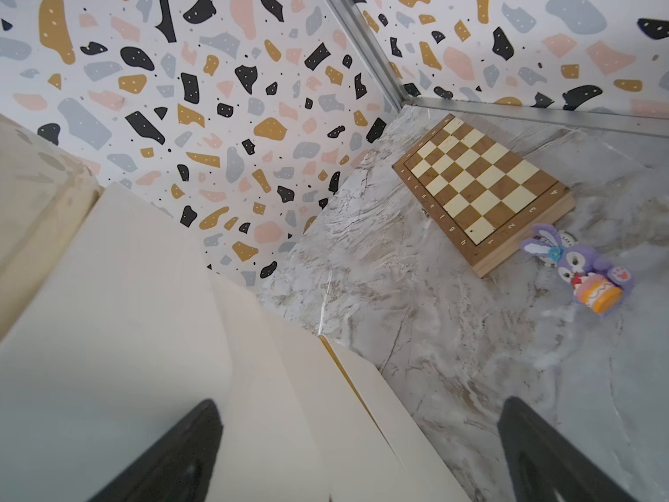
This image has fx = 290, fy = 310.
Exercise: find the lateral displacement from the fingertips to the wooden chessboard at 482,191. Report lengths in centimeters. Reply in plain English.
The side offset from the fingertips to the wooden chessboard at 482,191 works out to 14.4 cm to the right.
I need to know whether the small purple toy at 602,283 is less than 10 cm from the hand's fingertips. Yes or no?
no
Distance from the jaw tips to the wooden chessboard at 482,191 along the approach axis? Report lengths in centimeters. Reply in plain English.
The remaining forward travel before the fingers are even with the wooden chessboard at 482,191 is 28.3 cm.
